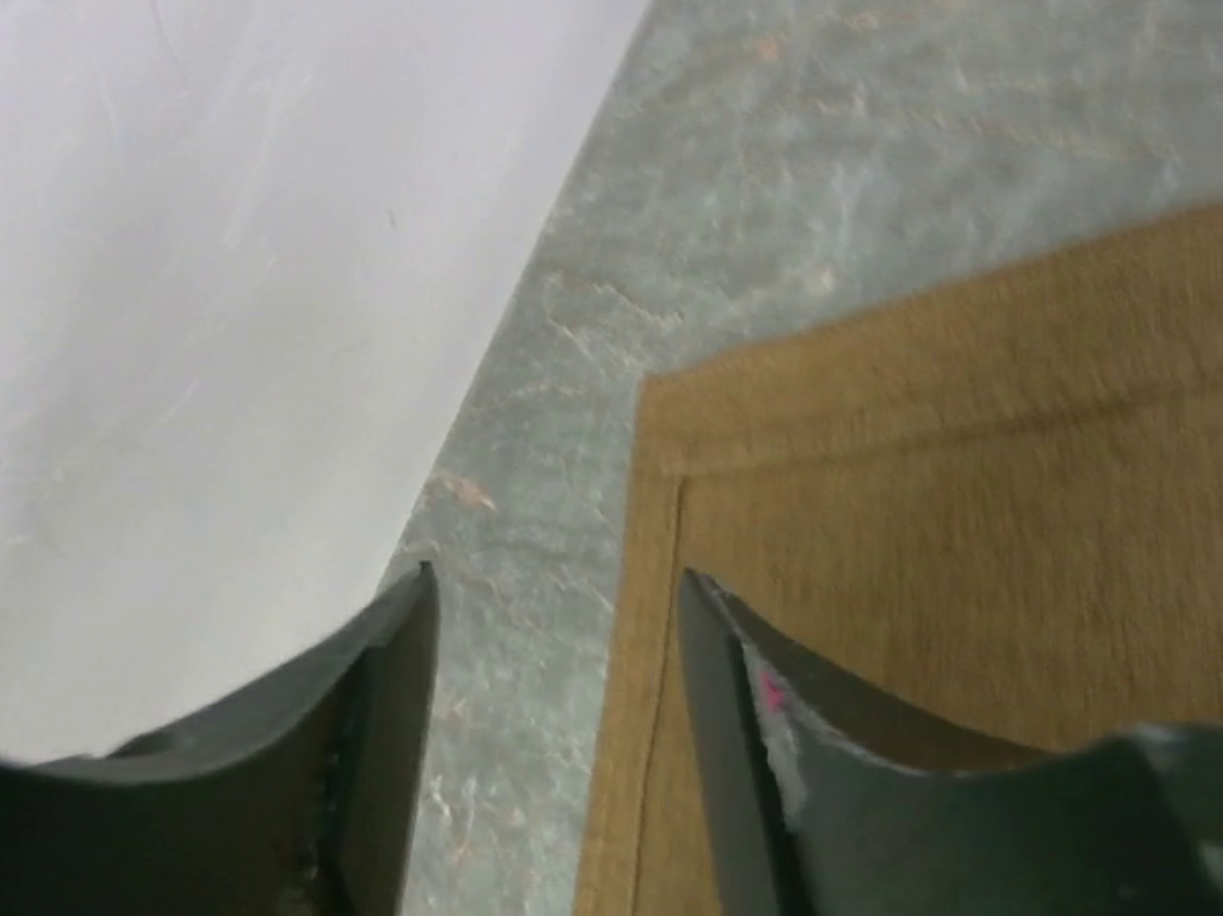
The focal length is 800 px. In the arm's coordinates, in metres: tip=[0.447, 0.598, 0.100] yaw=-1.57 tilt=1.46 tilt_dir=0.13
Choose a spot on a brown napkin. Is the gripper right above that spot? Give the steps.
Brown napkin: pixel (959, 486)
Going straight down, the gripper lands at: (805, 667)
Gap right in the image ≈ 0.048 m
Gap up in the image ≈ 0.028 m
Image right, in the arm's axes = (cos(yaw), sin(yaw)) = (cos(-1.57), sin(-1.57)) = (0.001, -1.000)
Image up, in the arm's axes = (-sin(yaw), cos(yaw)) = (1.000, 0.001)
Move = gap right · image right + gap up · image up = 0.048 · (0.001, -1.000) + 0.028 · (1.000, 0.001) = (0.028, -0.048) m
Goal = tip + move = (0.447, 0.598) + (0.028, -0.048) = (0.475, 0.550) m
Distance to move = √(0.028² + (-0.048)²) = 0.056 m
Lined up (within 0.02 m)? 0.056 ≥ 0.02, so no
